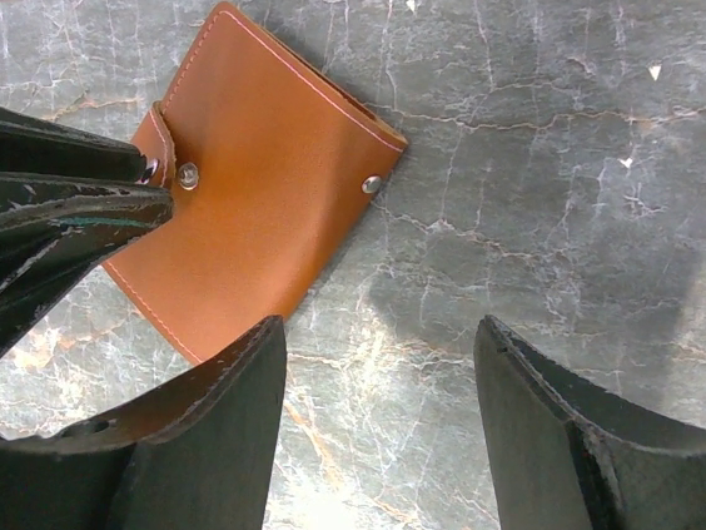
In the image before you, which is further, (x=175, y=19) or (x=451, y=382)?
(x=175, y=19)

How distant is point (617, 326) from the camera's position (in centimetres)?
14.5

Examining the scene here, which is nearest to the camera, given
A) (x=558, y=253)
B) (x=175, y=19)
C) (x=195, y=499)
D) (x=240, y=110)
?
(x=195, y=499)

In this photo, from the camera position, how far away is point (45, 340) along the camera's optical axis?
251 millimetres

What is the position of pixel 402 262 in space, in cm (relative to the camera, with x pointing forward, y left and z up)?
(17.2, -1.6, 0.1)

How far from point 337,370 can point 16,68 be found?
0.194 metres

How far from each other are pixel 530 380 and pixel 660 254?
0.232ft

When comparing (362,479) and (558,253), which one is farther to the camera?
(362,479)

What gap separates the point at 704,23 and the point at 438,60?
0.070 meters

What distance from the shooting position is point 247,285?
0.184 meters

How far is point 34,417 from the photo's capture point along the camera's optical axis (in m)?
0.261

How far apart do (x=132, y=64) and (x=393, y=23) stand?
0.109 metres

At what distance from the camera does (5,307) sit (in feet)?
0.479

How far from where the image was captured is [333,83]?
0.164 meters

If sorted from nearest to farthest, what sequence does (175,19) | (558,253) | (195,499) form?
(195,499) < (558,253) < (175,19)

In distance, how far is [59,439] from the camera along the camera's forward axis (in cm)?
7.0

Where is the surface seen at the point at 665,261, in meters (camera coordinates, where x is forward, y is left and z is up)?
(0.139, -0.083, 0.001)

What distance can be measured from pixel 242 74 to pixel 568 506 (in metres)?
0.152

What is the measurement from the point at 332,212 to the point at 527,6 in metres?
0.081

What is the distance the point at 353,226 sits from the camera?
174 mm

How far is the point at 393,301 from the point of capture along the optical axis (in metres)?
0.174

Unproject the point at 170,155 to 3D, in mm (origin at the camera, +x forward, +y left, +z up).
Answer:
(179, 59, 35)

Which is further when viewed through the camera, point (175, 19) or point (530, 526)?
point (175, 19)
